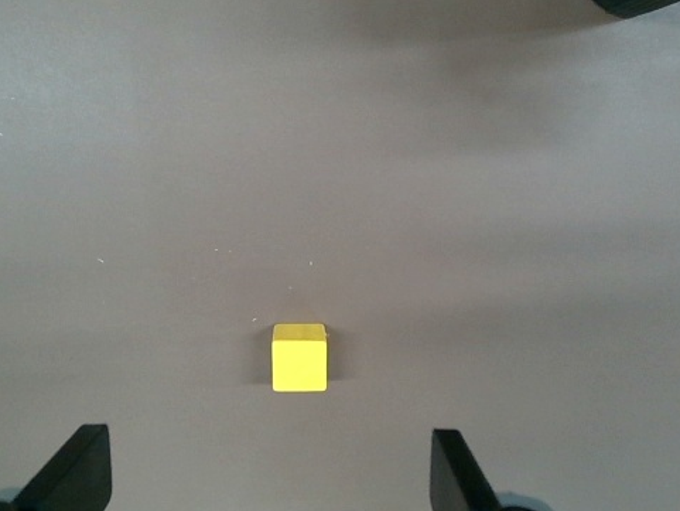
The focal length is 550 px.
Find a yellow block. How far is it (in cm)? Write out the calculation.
Pixel: (297, 357)
Endpoints: (299, 323), (299, 392)
Span in pixels = 392 - 323 = 69 px
Real span ≈ 6.5 cm
Distance = focal length * real span / span in pixels = 550 * 6.5 / 69 = 51.8 cm
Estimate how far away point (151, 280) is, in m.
0.527
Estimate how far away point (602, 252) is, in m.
0.533
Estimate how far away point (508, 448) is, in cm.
57.1
